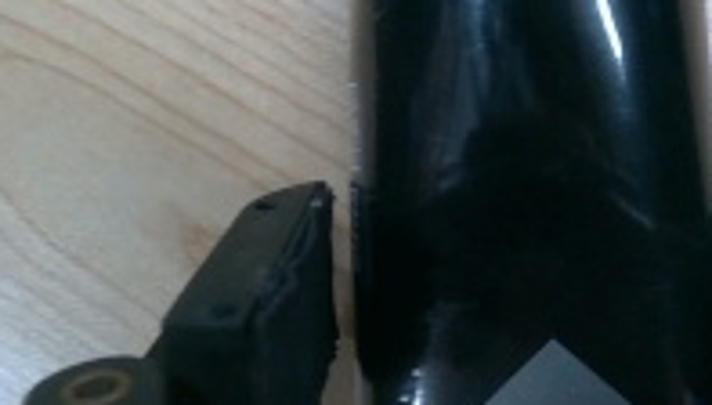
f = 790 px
<question>How far do you reckon the spot at pixel (x=457, y=164) is from the spot at pixel (x=52, y=189)?
[1] 0.070m
[2] 0.138m
[3] 0.036m
[4] 0.271m</question>
<answer>1</answer>
<question>Is the spot at pixel (x=294, y=121) in front of the spot at pixel (x=457, y=164), as seen from the camera?
[1] No
[2] Yes</question>
<answer>1</answer>
<question>Now determine: the spot at pixel (x=413, y=197) or the spot at pixel (x=193, y=106), which is farther from the camera?
[1] the spot at pixel (x=413, y=197)
[2] the spot at pixel (x=193, y=106)</question>
<answer>2</answer>
